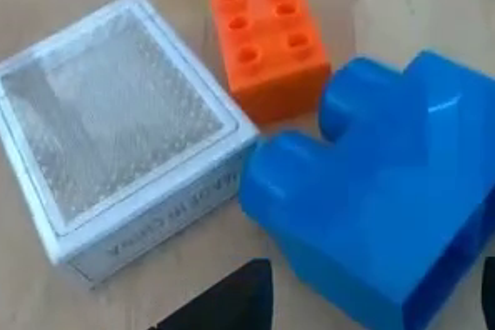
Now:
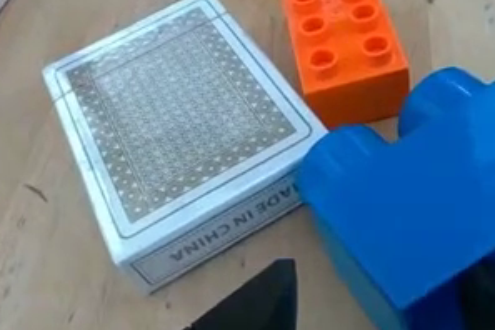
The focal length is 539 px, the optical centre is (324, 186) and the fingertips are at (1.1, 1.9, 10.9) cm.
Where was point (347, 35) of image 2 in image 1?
[271, 32]
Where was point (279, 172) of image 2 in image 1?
[208, 166]
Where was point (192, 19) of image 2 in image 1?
[123, 21]
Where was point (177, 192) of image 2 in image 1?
[110, 190]
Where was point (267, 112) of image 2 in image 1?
[196, 109]
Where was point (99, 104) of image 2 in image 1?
[33, 108]
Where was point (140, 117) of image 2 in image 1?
[74, 120]
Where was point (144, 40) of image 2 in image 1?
[76, 44]
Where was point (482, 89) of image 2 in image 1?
[392, 81]
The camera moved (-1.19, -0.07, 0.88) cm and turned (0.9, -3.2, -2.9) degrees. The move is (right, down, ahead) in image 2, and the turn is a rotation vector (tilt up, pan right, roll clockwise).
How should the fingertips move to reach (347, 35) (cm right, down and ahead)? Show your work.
In image 1: (271, 32)
Lens distortion: small
Without the rotation = (271, 32) rotated by (-0.9, 3.2, 2.9) degrees = (309, 40)
Parallax in x = 309 − 347 = -38 px
Pixels from centre = 309 − 324 = -15 px
Depth = (focal length × move right − pixels from centre × move ahead) / parallax = (539 × (-1.19) − (-15) × 0.88) / (-38) = (-641.41 − (-13.2)) / (-38) = -628.21 / (-38) = 16.5 cm
Right of the camera = (x − centre x) × depth / focal length = (347 − 324) × 16.5 / 539 = 0.7 cm
Down from the camera = (y − centre y) × depth / focal length = (35 − 186) × 16.5 / 539 = -4.6 cm
From the fingertips = (right, down, depth) − fingertips = (0.7, -4.6, 16.5) − (1.1, 1.9, 10.9) = (-0.4, -6.5, 5.6) cm
Between the fingers? no
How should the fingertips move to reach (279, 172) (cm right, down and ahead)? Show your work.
In image 1: (208, 166)
Lens distortion: small
Without the rotation = (208, 166) rotated by (-0.9, 3.2, 2.9) degrees = (240, 170)
Parallax in x = 240 − 279 = -39 px
Pixels from centre = 240 − 324 = -84 px
Depth = (focal length × move right − pixels from centre × move ahead) / parallax = (539 × (-1.19) − (-84) × 0.88) / (-39) = (-641.41 − (-73.92)) / (-39) = -567.49 / (-39) = 14.6 cm
Right of the camera = (x − centre x) × depth / focal length = (279 − 324) × 14.6 / 539 = -1.2 cm
Down from the camera = (y − centre y) × depth / focal length = (172 − 186) × 14.6 / 539 = -0.4 cm
From the fingertips = (right, down, depth) − fingertips = (-1.2, -0.4, 14.6) − (1.1, 1.9, 10.9) = (-2.3, -2.3, 3.7) cm
Between the fingers? no
